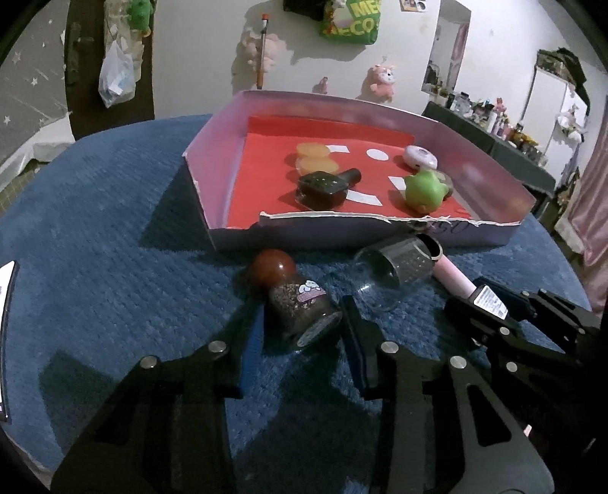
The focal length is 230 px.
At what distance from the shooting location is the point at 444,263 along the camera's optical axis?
0.460 feet

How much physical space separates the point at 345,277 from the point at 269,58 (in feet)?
4.677

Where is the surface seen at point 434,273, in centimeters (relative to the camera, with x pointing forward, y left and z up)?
(14.6, -9.3, -2.0)

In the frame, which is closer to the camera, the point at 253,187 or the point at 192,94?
the point at 253,187

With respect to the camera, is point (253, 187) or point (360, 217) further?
point (253, 187)

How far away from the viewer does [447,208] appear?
0.735 ft

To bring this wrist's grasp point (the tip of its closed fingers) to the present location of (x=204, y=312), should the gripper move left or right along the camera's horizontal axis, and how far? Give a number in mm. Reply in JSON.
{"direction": "left", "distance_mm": 54}

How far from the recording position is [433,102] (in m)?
1.229

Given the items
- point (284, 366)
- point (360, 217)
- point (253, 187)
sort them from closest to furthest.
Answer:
point (284, 366) → point (360, 217) → point (253, 187)

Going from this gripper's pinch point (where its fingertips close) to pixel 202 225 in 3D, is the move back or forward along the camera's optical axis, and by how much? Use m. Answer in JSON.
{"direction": "forward", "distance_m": 0.035}

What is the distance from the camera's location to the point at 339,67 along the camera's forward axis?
1.108 m

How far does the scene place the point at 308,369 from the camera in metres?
0.105

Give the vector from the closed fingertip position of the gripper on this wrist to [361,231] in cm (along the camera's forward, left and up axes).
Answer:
(0.9, -3.6, 4.2)

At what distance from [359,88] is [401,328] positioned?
60.42 inches

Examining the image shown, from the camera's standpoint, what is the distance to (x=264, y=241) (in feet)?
0.468

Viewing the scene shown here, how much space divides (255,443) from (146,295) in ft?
0.339

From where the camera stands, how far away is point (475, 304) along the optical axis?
0.108 m

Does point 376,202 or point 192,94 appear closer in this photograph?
point 376,202

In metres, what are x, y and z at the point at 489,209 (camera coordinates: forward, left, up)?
(0.230, -0.242, 0.045)

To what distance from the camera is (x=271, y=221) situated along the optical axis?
12.2 centimetres

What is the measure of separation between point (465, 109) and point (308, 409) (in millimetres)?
1774

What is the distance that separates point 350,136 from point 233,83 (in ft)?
4.205

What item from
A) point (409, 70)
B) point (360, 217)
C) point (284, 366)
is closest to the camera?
point (284, 366)

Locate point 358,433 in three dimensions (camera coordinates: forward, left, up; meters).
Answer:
(0.082, -0.027, -0.089)

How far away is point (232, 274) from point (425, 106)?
1778 millimetres

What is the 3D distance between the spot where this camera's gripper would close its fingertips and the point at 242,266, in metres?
0.045

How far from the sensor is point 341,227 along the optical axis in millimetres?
133
